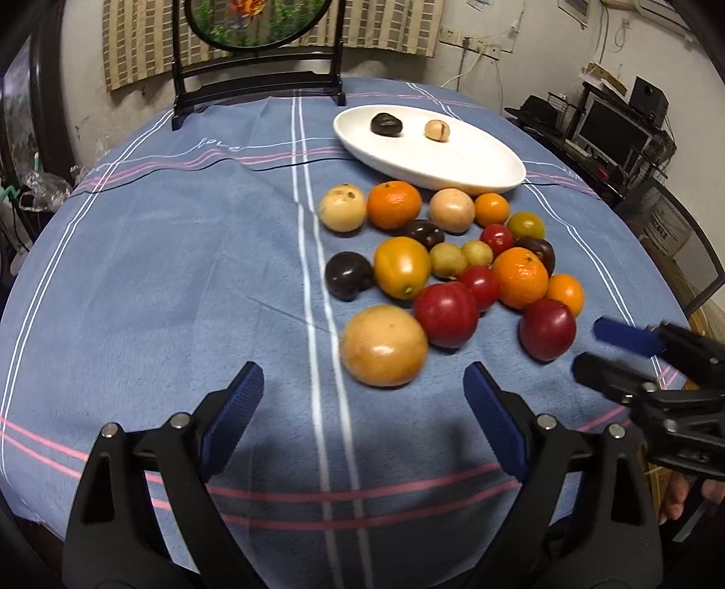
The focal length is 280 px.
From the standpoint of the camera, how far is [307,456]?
11.3 centimetres

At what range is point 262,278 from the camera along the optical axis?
18.2 centimetres

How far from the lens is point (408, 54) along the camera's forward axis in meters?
0.899

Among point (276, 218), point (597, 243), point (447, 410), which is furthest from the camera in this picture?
point (597, 243)

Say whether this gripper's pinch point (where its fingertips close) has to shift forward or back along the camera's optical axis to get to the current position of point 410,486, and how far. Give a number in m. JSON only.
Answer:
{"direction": "back", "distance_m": 0.025}

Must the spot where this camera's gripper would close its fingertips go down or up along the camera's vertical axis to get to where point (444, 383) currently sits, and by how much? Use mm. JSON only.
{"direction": "down", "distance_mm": 20}

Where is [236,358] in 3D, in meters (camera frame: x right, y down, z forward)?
(-0.070, 0.040, 0.141)

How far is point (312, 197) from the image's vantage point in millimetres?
252

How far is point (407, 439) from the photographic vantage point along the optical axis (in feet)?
0.410

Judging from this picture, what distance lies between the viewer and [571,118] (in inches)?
41.83

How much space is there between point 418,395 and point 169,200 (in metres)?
0.287

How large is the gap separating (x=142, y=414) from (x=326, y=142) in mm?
347

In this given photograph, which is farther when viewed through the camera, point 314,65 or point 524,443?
point 314,65

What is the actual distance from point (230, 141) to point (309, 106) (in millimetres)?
208

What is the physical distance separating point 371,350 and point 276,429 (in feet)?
0.206

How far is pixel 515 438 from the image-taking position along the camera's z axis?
0.064 m

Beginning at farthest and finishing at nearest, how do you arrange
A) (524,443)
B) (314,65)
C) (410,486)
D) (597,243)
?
(314,65) > (597,243) > (410,486) > (524,443)

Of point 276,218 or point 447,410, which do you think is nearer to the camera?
point 447,410

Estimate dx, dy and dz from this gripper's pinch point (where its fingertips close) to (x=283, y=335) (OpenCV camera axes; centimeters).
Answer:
(-4.5, -0.7, 2.5)

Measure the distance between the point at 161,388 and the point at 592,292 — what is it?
0.365m

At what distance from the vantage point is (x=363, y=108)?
1.160 feet

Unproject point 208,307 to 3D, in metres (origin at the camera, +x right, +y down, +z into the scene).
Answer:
(-0.099, 0.013, 0.160)

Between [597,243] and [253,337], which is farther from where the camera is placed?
[597,243]

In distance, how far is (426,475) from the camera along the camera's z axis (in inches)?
4.35

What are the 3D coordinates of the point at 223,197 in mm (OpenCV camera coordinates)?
(-129, -84, 226)

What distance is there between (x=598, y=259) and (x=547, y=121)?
1195 mm

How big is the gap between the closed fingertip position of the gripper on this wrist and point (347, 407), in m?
0.028
